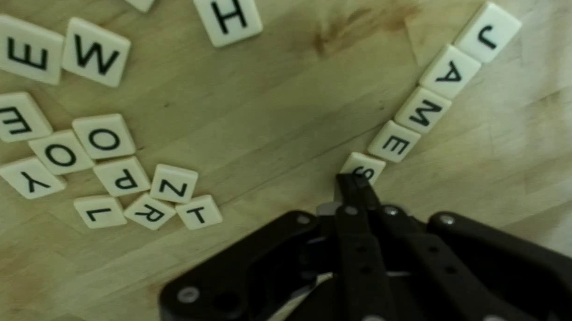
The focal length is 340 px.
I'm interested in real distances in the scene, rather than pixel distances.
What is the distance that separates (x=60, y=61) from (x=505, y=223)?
249 mm

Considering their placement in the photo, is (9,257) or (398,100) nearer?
(398,100)

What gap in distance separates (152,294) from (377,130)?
17.3 centimetres

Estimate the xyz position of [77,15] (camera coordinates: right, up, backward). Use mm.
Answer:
(-68, 48, -113)

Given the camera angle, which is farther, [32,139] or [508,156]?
[508,156]

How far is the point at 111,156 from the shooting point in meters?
0.144

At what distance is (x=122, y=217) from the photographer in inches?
6.54

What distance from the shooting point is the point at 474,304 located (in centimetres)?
7.3

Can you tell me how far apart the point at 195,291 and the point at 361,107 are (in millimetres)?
101

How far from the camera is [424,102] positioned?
146mm

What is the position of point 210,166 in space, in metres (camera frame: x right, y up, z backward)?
(-0.035, -0.003, -0.159)

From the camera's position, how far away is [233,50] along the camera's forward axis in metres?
0.126

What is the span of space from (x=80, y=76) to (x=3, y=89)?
2.8 cm

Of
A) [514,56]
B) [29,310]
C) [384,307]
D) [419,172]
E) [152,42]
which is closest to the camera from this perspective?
[384,307]

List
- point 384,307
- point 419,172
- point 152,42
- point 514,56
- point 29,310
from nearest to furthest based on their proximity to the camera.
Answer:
point 384,307 → point 152,42 → point 514,56 → point 419,172 → point 29,310

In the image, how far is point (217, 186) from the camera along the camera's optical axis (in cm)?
16.7

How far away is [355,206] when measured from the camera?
130 mm

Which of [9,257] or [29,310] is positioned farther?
[29,310]

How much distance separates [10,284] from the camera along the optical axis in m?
0.195

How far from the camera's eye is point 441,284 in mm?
81

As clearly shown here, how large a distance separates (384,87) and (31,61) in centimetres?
13.0

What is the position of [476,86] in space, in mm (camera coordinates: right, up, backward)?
(83, 33, -149)

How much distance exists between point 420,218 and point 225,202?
0.115 m
